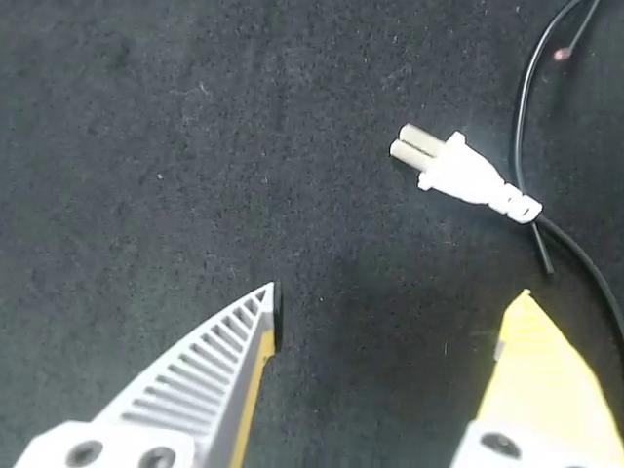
### please estimate depth for the point at (503, 274)
I need it in mm.
Along the camera's viewing axis, the point at (503, 274) is 159 millimeters out.

### Is the point at (142, 137) less than 86 millimeters away from where the picture was taken?
no

### From where the camera stands, is the point at (235, 366) or the point at (298, 384) closer?
The point at (235, 366) and the point at (298, 384) differ in depth, and the closer of them is the point at (235, 366).

### Length of the straight line joining the point at (235, 366) and the white two-prong plug at pixel (458, 175) (mm)?
A straight line from the point at (235, 366) to the white two-prong plug at pixel (458, 175) would be 98 millimeters long.

### Give me the depth of the white two-prong plug at pixel (458, 175). I need it in mm.
The distance from the camera to the white two-prong plug at pixel (458, 175) is 150 millimeters.

### What's the straight distance from the point at (587, 316) over to the point at (210, 78) (mm)?
A straight line from the point at (587, 316) to the point at (210, 78) would be 163 millimeters long.

### What distance is the point at (210, 78) from the camera at (mm)?
The z-distance from the camera to the point at (210, 78) is 171 millimeters.

### Work out how far the point at (330, 424) is from the camera's viewpoint. I need it in mm.
The camera sees the point at (330, 424) at a depth of 154 millimeters.

